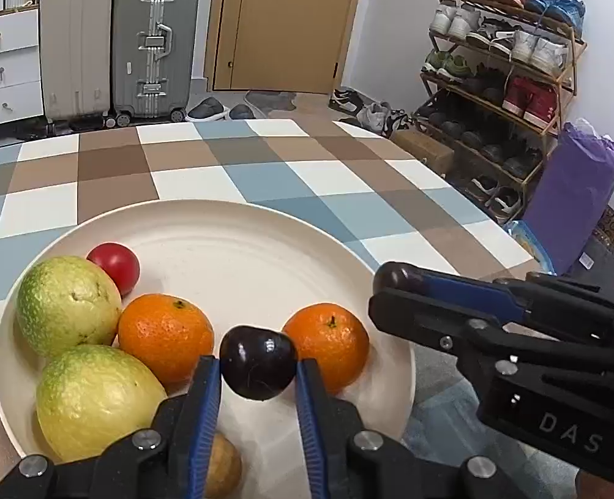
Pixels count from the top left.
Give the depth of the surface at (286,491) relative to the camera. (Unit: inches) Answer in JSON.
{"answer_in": 5.8}

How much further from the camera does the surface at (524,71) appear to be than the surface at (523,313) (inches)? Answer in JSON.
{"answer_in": 48.8}

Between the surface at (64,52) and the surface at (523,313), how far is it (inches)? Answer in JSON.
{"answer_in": 74.3}

